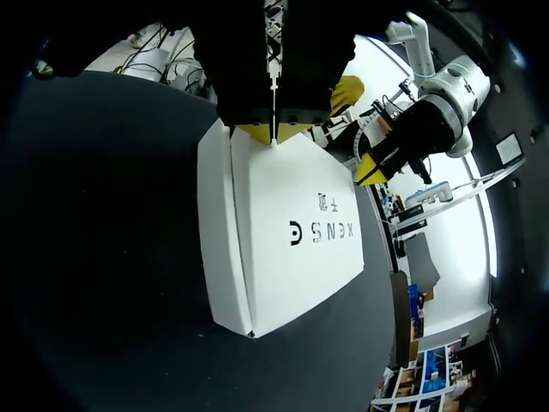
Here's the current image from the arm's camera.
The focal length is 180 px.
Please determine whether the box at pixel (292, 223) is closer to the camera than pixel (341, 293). Yes.
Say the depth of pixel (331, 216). 0.152 m.
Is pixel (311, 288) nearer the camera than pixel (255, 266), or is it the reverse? Pixel (255, 266).
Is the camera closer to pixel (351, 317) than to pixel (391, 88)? Yes.
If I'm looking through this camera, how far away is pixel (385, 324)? 0.397 m.
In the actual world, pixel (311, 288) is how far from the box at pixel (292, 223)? 0.046 m.
